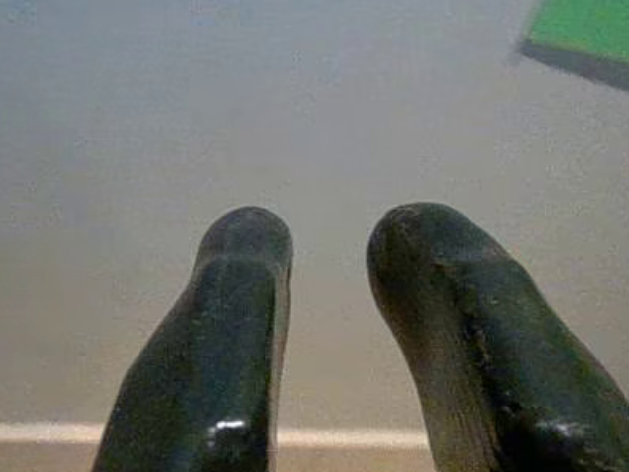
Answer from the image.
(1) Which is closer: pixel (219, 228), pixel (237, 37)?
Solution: pixel (219, 228)
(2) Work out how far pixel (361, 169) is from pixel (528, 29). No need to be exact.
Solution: approx. 161 mm
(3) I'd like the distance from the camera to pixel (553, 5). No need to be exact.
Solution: approx. 449 mm
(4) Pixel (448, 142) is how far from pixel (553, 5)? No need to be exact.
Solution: approx. 125 mm
